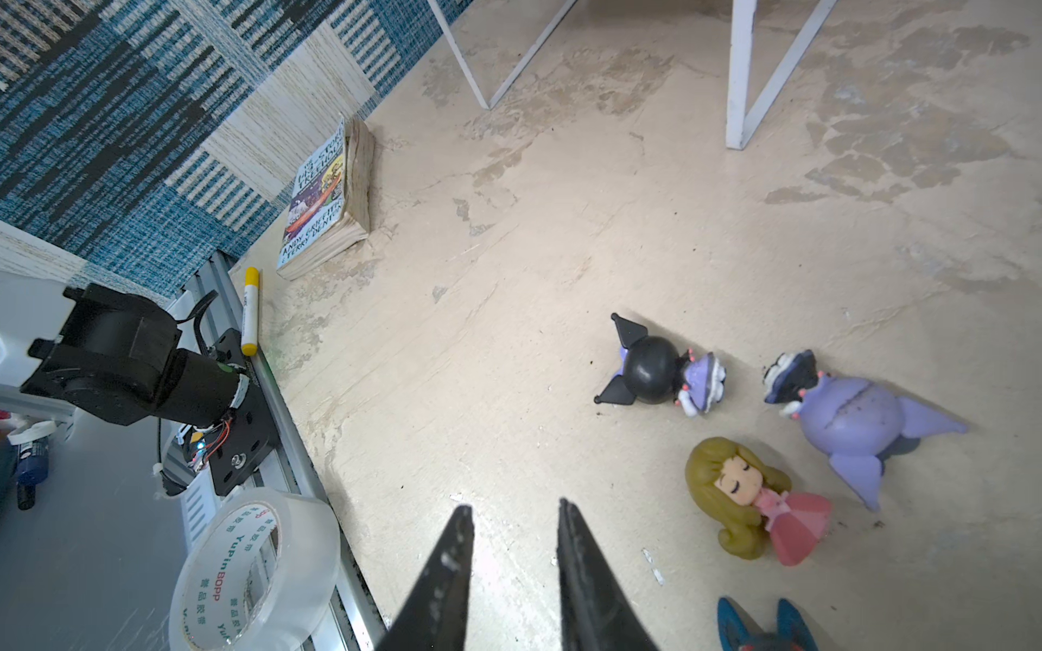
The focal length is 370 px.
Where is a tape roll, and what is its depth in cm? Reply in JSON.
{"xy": [316, 541], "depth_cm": 25.9}
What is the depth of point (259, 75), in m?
0.532
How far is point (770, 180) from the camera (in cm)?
25.6
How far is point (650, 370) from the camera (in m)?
0.203
